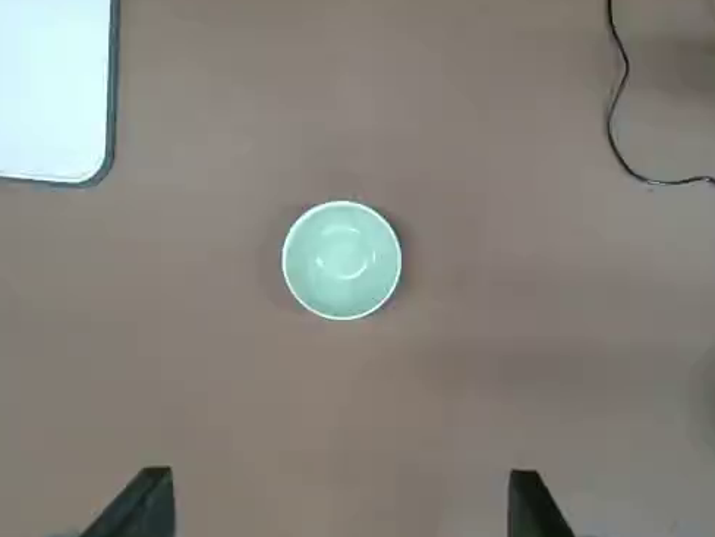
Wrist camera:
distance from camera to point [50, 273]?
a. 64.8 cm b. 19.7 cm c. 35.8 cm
a
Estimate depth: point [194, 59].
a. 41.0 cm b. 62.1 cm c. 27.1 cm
b
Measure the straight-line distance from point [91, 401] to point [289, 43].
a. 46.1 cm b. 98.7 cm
a
